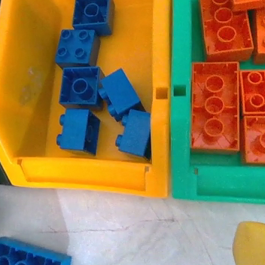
The yellow-orange bin at pixel (38, 81), left or right of the fingertips, and how much? I need it in metres.

Left: 0.054 m.

What's the distance from my viewpoint to the green bin at pixel (184, 180)? I need it in metres.

0.179 m.

Please report the left/right offset of the green bin at pixel (184, 180) from the gripper. I need it in metres.

Right: 0.048 m.

Determine if the end effector, advanced 0.3 m along its pointing direction, would still be short of the yellow-orange bin at pixel (38, 81). Answer yes or no.

No.

